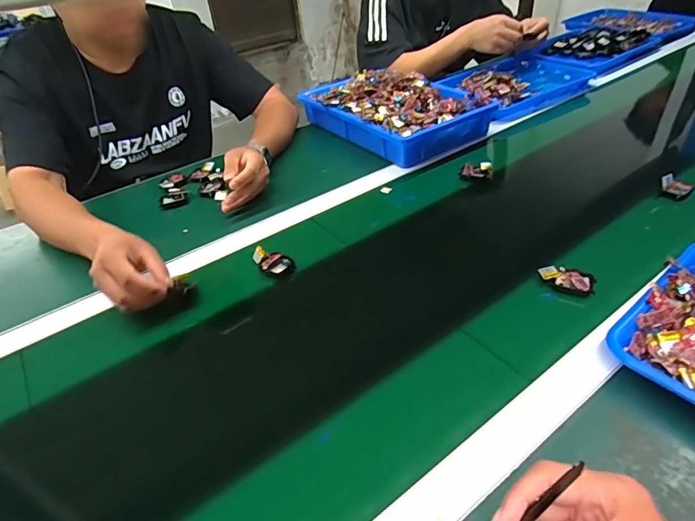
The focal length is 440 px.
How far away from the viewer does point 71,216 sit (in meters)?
0.61

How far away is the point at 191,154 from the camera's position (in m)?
0.98

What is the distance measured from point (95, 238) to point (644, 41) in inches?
54.14

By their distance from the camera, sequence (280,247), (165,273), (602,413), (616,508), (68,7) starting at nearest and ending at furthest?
(616,508) → (602,413) → (165,273) → (280,247) → (68,7)

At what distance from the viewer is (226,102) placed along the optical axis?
96.3 cm

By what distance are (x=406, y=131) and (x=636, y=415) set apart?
0.55 metres

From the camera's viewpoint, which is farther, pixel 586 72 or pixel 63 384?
pixel 586 72

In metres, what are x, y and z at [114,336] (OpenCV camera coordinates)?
(-0.286, 0.093, 0.543)

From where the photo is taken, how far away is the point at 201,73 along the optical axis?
0.90m

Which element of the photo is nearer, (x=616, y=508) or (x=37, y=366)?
(x=616, y=508)

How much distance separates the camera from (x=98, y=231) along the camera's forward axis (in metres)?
0.58

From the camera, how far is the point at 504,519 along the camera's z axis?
260 mm

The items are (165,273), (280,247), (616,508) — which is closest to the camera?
(616,508)

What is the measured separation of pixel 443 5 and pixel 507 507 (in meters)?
1.31

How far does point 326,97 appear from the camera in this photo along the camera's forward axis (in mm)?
923

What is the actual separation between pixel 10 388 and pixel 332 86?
0.80m

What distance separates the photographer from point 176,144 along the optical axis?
0.95 meters

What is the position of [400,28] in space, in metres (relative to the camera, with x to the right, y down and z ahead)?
(0.138, -0.599, 1.141)

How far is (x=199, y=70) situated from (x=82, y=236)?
0.47 m

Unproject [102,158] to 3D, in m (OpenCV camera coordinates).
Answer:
(-0.476, -0.198, 0.859)

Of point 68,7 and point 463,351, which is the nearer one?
point 463,351

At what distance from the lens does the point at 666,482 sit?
34.8 centimetres

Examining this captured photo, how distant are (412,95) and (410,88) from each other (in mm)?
30
